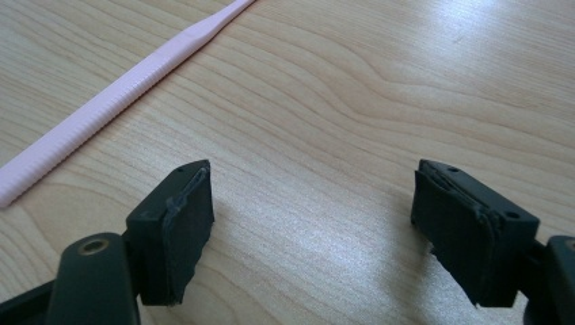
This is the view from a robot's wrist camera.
Measured from the camera, the surface at <399, 174> is 11.5 cm away.
The distance between the camera and the surface at <514, 54> comes out to 14.7 cm.
The toothbrush seen at <122, 95> has a depth from the camera of 12.9 cm.
The depth gap between the surface at <300, 253> and the farther surface at <403, 111> is 3.0 cm.
The depth of the surface at <246, 256> is 10.0 cm.
Taking depth into account, the toothbrush seen at <122, 95> and the surface at <463, 152> are 14.6 cm apart.
The surface at <463, 152> sits 11.9 cm from the camera.
The distance of the surface at <514, 54> from the surface at <433, 119> is about 6.5 cm.
